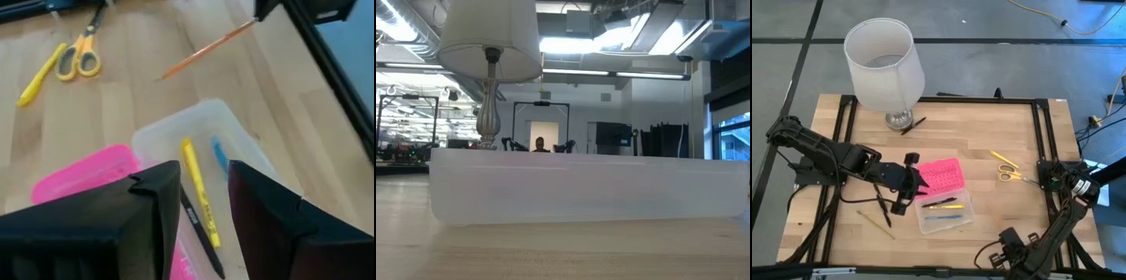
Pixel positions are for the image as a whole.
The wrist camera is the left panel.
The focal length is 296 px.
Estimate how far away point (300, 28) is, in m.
0.48
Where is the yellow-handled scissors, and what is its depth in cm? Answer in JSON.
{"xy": [80, 51], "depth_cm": 49.9}
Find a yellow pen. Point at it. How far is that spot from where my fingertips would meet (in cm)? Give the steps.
Where the fingertips would meet: at (195, 174), depth: about 11.0 cm
Yellow pen: at (199, 190), depth: about 35.0 cm
Ahead = object depth - fingertip depth = 35.0 - 11.0 = 24.0 cm
Right of the fingertips: about 2.7 cm
Down from the fingertips: about 6.1 cm
Distance = sqrt(ahead^2 + right^2 + down^2) = sqrt(24.0^2 + 2.7^2 + 6.1^2) = 24.9 cm
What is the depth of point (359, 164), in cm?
36.0
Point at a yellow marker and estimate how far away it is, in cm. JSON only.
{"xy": [40, 75], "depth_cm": 48.2}
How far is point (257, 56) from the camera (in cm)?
46.3
